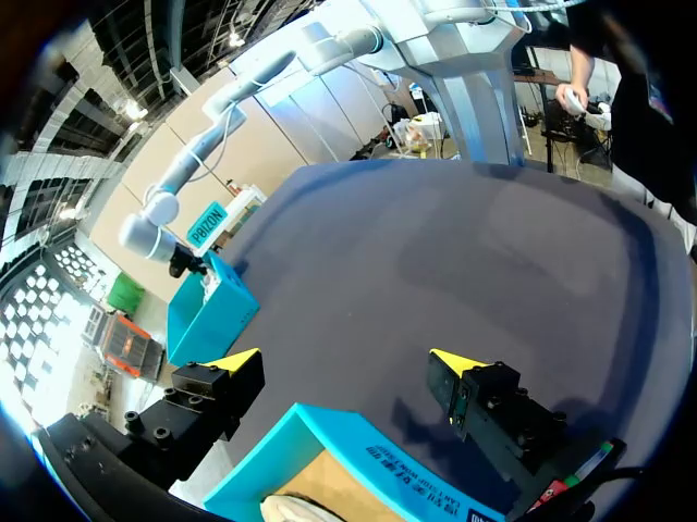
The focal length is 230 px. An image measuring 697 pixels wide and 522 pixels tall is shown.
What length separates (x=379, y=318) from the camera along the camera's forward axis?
40.1cm

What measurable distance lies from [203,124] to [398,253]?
2.297 metres

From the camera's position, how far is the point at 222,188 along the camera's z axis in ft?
6.675

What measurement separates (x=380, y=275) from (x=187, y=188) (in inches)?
91.42

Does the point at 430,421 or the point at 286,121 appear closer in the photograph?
the point at 430,421

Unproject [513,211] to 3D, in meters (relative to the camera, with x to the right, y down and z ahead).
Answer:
(0.338, -0.111, 0.367)

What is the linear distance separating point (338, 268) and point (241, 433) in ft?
1.507

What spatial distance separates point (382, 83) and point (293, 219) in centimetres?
288.6

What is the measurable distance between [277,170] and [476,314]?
238.9 cm

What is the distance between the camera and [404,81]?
6.959ft

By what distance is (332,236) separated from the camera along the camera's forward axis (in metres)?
0.627

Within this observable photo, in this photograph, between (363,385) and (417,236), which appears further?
(417,236)

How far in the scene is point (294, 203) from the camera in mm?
917

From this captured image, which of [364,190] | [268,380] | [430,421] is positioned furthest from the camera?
[364,190]

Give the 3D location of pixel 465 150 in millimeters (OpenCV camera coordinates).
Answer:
(499, -486, 783)

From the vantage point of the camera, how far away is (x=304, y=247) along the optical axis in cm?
66.9

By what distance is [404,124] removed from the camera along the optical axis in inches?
86.09

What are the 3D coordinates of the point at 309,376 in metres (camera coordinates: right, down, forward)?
(-0.069, 0.209, 0.397)

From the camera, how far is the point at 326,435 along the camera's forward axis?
0.182 m

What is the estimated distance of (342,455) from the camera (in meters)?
0.160

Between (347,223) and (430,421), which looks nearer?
(430,421)

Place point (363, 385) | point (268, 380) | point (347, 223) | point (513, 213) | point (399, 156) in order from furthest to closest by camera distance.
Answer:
point (399, 156) > point (347, 223) > point (268, 380) > point (513, 213) > point (363, 385)

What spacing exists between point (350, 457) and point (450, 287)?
30.1 cm
